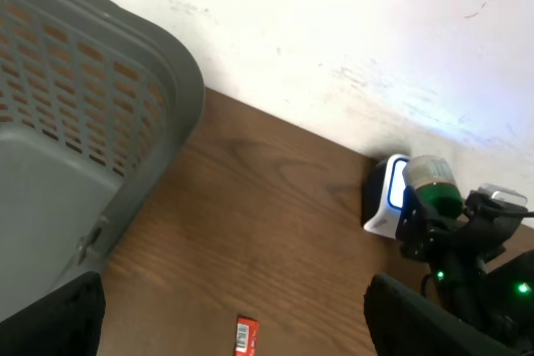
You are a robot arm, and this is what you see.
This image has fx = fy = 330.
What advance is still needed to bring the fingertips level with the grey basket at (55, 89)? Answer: 0.309 m
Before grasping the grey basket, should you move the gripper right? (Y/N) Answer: N
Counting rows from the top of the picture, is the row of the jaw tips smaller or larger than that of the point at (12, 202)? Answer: larger
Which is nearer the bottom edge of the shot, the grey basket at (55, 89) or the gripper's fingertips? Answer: the gripper's fingertips
